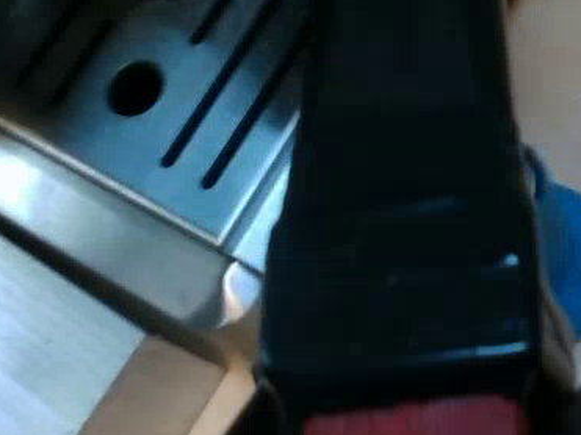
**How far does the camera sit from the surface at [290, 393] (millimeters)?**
It's 83 mm away.

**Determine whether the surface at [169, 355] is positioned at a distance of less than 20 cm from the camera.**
no

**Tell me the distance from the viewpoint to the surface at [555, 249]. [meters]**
0.244 m from the camera.

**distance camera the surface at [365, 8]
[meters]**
The camera is 0.101 m from the surface at [365, 8].

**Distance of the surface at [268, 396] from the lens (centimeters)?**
Depth: 10.1 cm.

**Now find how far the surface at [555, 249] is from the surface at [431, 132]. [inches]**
That's roughly 6.4 in.

